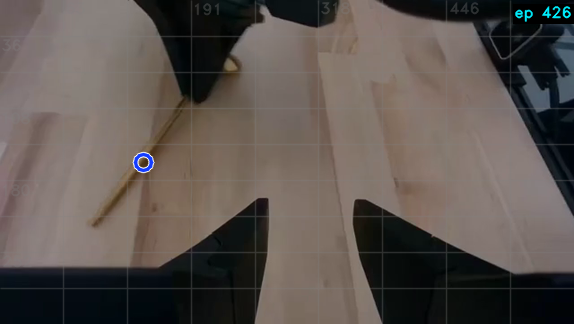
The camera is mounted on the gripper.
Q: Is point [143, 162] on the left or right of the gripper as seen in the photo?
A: I'm going with left.
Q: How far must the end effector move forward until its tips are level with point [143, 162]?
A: Approximately 9.7cm.
